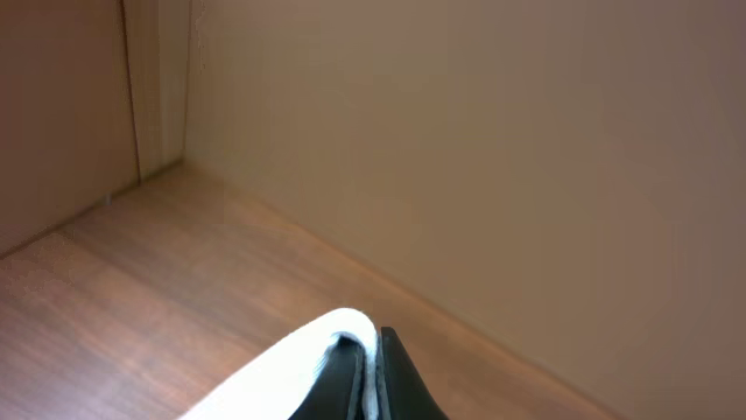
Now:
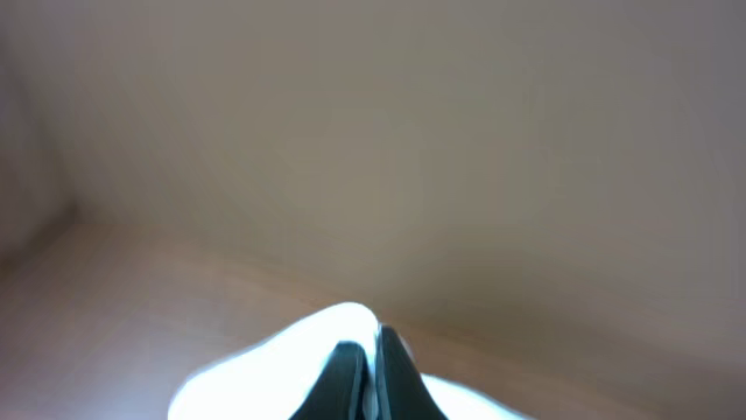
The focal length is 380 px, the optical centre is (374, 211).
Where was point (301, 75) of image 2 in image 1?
[401, 82]
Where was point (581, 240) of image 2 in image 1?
[567, 230]
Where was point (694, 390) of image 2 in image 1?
[639, 378]
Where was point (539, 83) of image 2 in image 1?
[553, 112]
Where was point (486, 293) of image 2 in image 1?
[492, 267]
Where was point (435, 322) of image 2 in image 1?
[447, 290]
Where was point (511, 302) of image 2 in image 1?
[509, 278]
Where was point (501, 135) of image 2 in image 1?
[524, 144]
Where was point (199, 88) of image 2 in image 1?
[327, 78]
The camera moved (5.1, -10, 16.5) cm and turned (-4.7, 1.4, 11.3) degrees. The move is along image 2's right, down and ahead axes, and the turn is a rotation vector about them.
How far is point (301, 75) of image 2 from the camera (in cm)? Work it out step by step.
Match in image 1: (401, 82)
Lens distortion: small
Corrected for the turn = (401, 82) rotated by (4.7, -1.4, -11.3) degrees = (363, 44)
Disparity in x = 363 - 301 = 62 px
Pixels from centre = 363 - 374 = -11 px
Depth = (focal length × move right - pixels from centre × move ahead) / disparity = (380 × 5.1 - (-11) × 16.5) / 62 = (1938 - (-181.5)) / 62 = 2119.5 / 62 = 34.2 cm
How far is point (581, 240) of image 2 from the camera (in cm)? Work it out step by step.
Match in image 1: (567, 230)
Lens distortion: small
Corrected for the turn = (567, 230) rotated by (4.7, -1.4, -11.3) degrees = (553, 162)
Disparity in y = 162 - 240 = -78 px
Pixels from centre = 162 - 211 = -49 px
Depth = (focal length × move down - pixels from centre × move ahead) / disparity = (380 × (-10) - (-49) × 16.5) / (-78) = (-3800 - (-808.5)) / (-78) = -2991.5 / (-78) = 38.4 cm
